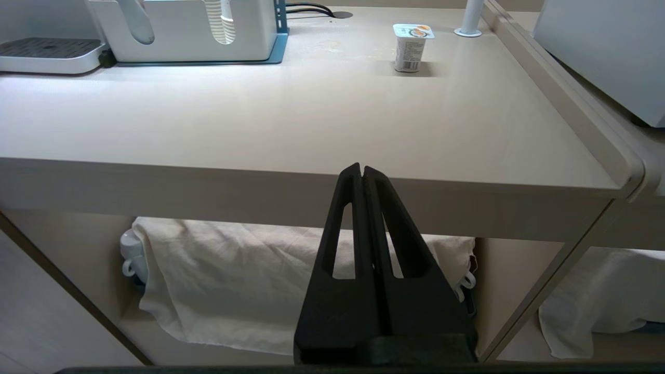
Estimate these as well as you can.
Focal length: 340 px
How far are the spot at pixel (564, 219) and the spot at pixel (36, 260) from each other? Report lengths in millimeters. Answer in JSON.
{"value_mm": 796}

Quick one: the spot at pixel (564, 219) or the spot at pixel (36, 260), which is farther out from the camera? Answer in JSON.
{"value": "spot at pixel (36, 260)"}

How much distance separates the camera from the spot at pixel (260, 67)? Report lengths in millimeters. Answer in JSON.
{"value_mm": 596}

